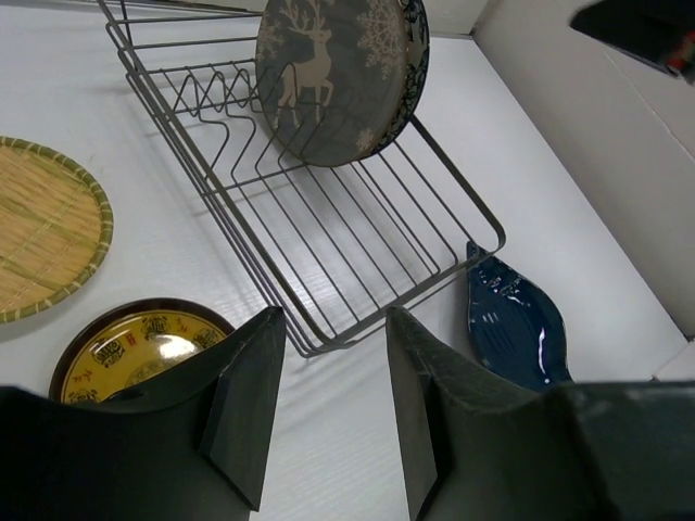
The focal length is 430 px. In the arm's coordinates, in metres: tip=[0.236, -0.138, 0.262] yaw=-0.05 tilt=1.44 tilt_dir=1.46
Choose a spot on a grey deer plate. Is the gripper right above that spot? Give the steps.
Grey deer plate: pixel (341, 64)
Spot straight below the gripper: (226, 433)
Gap right in the picture ≈ 0.049 m
Gap up in the picture ≈ 0.343 m
Picture right, in the arm's axes = (cos(yaw), sin(yaw)) = (cos(-0.05), sin(-0.05)) = (0.999, -0.050)
Picture up, in the arm's axes = (-sin(yaw), cos(yaw)) = (0.050, 0.999)
Move = gap right × picture right + gap up × picture up = 0.049 × (0.999, -0.050) + 0.343 × (0.050, 0.999) = (0.066, 0.340) m
Goal = tip + move = (0.236, -0.138) + (0.066, 0.340) = (0.302, 0.202) m
Distance to move = √(0.066² + 0.340²) = 0.346 m
Lined up (within 0.02 m)? 0.346 ≥ 0.02, so no
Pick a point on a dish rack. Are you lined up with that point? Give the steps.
Dish rack: pixel (337, 244)
Spot straight below the gripper: (226, 433)
Gap right in the picture ≈ 0.096 m
Gap up in the picture ≈ 0.211 m
Picture right, in the arm's axes = (cos(yaw), sin(yaw)) = (cos(-0.05), sin(-0.05)) = (0.999, -0.050)
Picture up, in the arm's axes = (-sin(yaw), cos(yaw)) = (0.050, 0.999)
Move = gap right × picture right + gap up × picture up = 0.096 × (0.999, -0.050) + 0.211 × (0.050, 0.999) = (0.106, 0.206) m
Goal = tip + move = (0.236, -0.138) + (0.106, 0.206) = (0.342, 0.068) m
Distance to move = √(0.106² + 0.206²) = 0.232 m
Lined up (within 0.02 m)? 0.232 ≥ 0.02, so no
